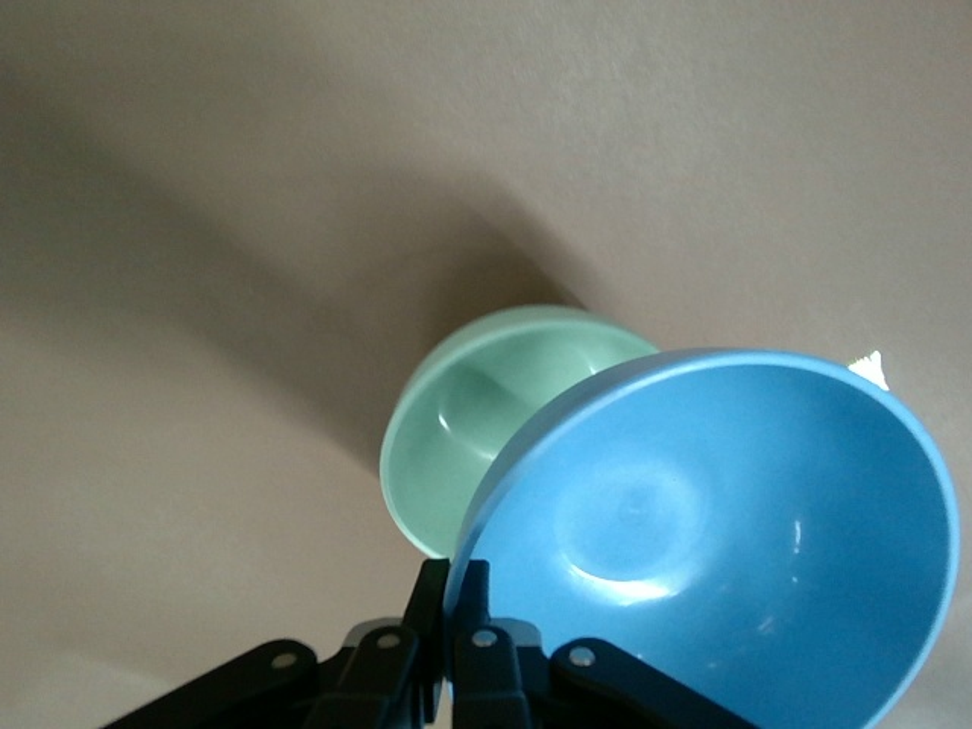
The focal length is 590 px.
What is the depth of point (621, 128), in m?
0.234
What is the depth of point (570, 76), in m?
0.222
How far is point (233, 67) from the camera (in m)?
0.203
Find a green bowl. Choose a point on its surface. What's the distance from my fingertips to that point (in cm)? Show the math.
Where the fingertips would meet: pixel (453, 593), depth ~ 16.4 cm
Green bowl: pixel (479, 427), depth ~ 28.1 cm
Forward = object depth - fingertip depth = 28.1 - 16.4 = 11.7 cm
Right of the fingertips ~ 0.5 cm
Down from the fingertips ~ -3.5 cm
Straight-line distance = sqrt(forward**2 + right**2 + down**2) = sqrt(11.7**2 + 0.5**2 + (-3.5)**2) = 12.2 cm
